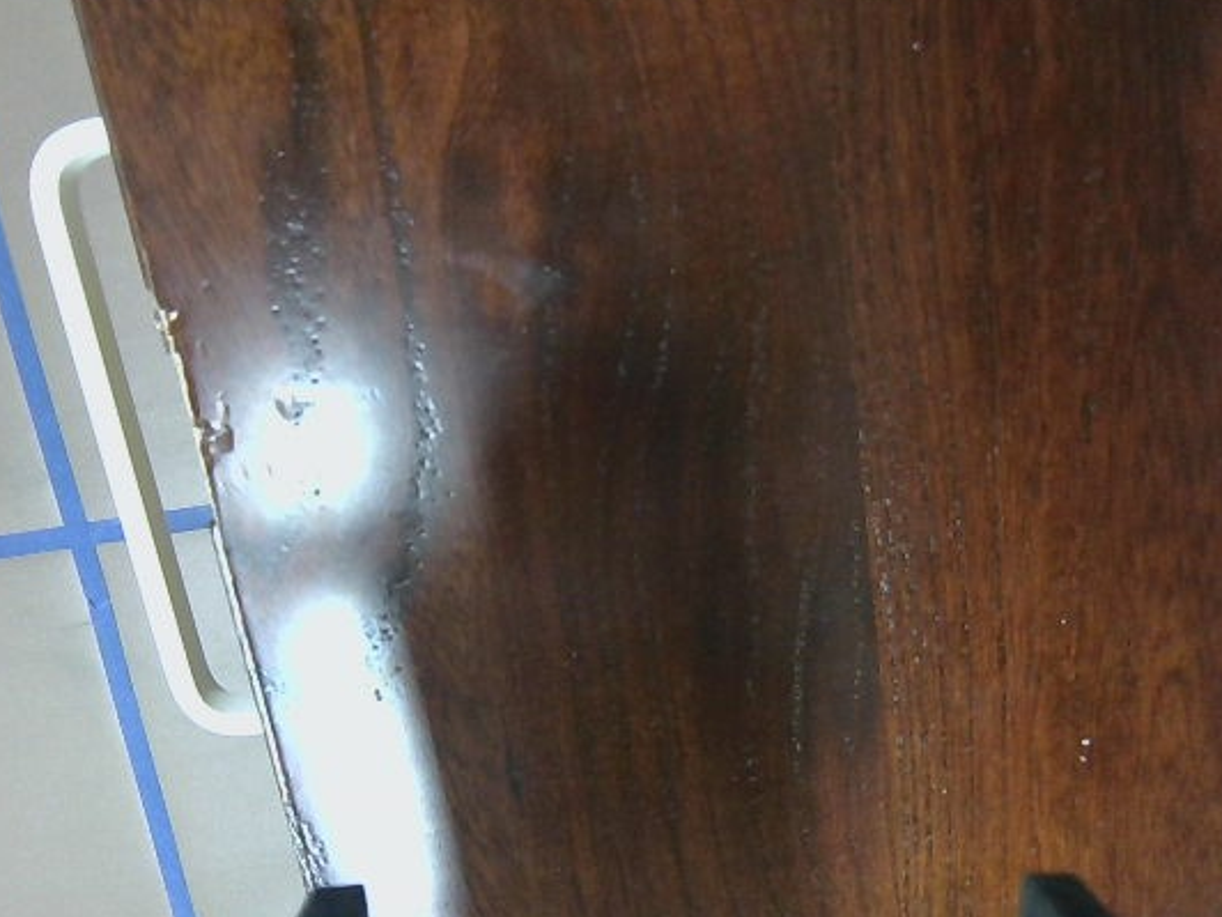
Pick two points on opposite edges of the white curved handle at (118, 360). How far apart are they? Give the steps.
Real span ≈ 16.3 cm
Edges: (58, 131), (216, 731)
Span in pixels = sqrt((216 - 58)^2 + (731 - 131)^2) = 620 px
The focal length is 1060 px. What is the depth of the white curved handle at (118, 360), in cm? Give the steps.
Depth = focal length * real span / span in pixels = 1060 * 16.3 / 620 = 27.9 cm
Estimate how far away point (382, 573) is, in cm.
24.5
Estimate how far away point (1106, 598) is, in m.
0.256
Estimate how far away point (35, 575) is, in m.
0.459
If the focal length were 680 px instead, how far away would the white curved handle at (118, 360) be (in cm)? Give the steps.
Depth = focal length * real span / span in pixels = 680 * 16.3 / 620 = 17.9 cm
